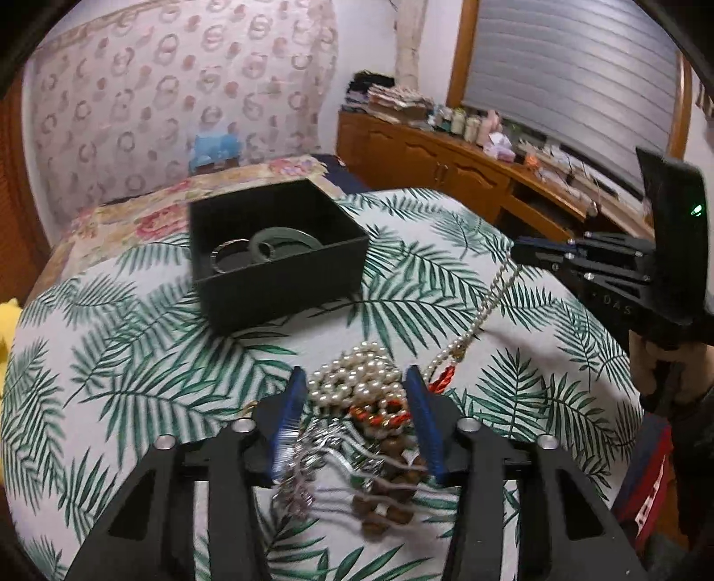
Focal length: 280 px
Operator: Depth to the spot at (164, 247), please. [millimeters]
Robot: 253 mm.
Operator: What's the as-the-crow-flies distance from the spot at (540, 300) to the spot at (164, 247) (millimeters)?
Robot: 438 mm.
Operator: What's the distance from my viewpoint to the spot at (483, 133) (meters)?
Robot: 1.195 m.
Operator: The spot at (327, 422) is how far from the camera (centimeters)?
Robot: 15.7 cm.
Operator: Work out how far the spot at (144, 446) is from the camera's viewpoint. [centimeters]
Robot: 11.8 cm.
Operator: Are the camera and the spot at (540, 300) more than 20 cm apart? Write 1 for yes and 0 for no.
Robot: 1
